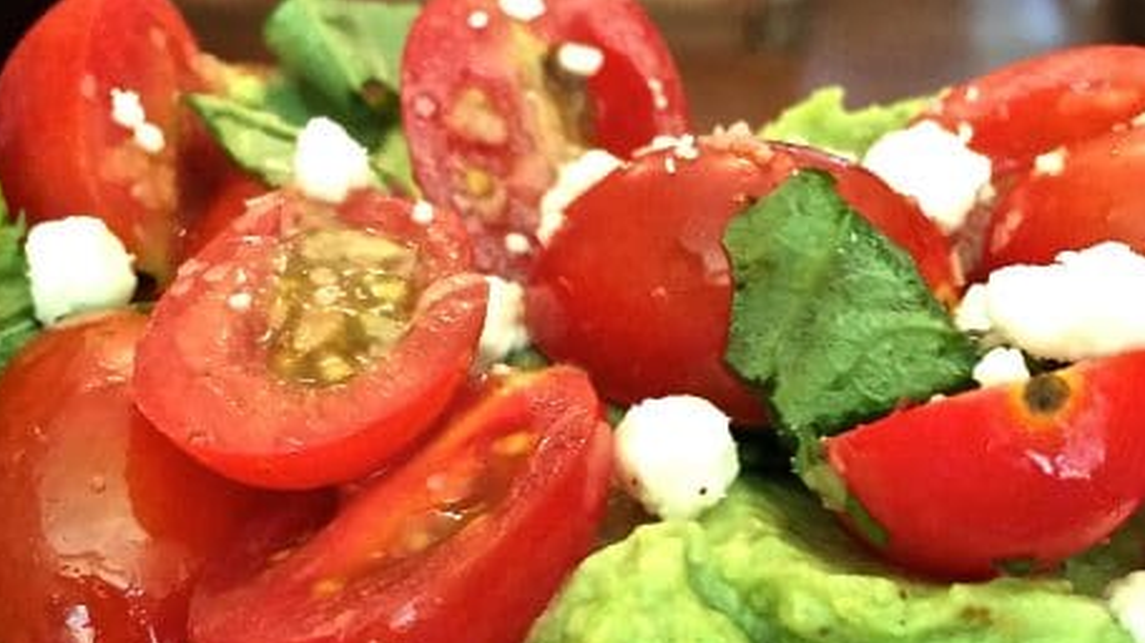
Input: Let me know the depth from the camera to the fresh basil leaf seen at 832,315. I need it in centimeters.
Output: 15.0
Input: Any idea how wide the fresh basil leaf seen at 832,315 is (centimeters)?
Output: 1.5
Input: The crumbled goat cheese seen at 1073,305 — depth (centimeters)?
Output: 14.7
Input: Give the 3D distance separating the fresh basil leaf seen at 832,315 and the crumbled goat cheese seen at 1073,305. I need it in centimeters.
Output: 1.4
